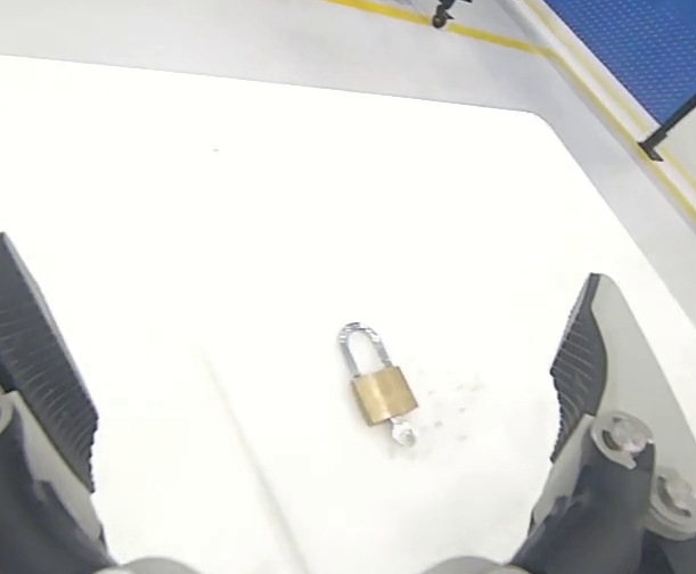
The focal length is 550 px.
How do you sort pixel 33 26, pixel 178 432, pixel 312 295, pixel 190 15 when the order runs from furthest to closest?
pixel 190 15 > pixel 33 26 > pixel 312 295 > pixel 178 432

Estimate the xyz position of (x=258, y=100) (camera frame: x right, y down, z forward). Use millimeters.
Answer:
(-86, -178, 509)

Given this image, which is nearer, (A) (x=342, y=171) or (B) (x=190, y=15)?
(A) (x=342, y=171)

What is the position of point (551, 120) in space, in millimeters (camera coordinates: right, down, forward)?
(972, -794, 2576)

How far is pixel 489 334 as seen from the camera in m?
0.497

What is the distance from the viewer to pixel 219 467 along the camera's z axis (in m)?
0.321

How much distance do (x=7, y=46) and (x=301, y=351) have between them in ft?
4.504

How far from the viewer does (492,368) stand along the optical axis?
47.5 cm

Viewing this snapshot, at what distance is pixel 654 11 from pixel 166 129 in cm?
313.9

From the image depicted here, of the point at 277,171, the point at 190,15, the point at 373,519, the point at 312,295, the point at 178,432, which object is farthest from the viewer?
the point at 190,15

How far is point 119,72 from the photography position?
1.437 feet

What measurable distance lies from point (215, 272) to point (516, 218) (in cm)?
38.5

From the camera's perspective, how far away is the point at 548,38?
124.35 inches

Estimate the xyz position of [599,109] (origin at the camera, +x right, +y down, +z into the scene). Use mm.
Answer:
(1383, -971, 2962)

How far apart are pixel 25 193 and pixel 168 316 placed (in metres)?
0.124

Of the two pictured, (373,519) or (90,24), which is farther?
(90,24)

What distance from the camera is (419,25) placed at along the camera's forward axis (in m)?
2.454

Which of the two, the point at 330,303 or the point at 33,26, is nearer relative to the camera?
the point at 330,303

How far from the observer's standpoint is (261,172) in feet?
1.516

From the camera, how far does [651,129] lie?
2.886 m

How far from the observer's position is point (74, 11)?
1451 millimetres

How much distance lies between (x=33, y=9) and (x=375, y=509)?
5.312ft

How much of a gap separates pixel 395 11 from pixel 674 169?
1679mm
